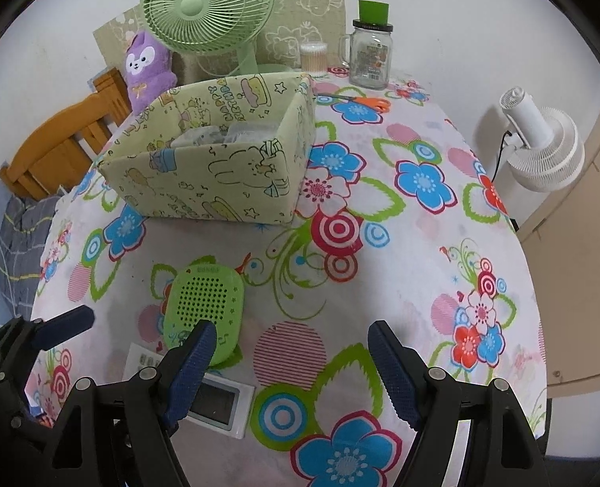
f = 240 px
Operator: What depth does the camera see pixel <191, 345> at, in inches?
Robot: 3.4
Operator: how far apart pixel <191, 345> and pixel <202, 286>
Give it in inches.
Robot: 4.8
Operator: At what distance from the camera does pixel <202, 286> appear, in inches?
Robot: 7.9
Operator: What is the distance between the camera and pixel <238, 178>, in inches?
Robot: 7.0
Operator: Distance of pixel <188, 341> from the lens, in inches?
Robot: 3.5
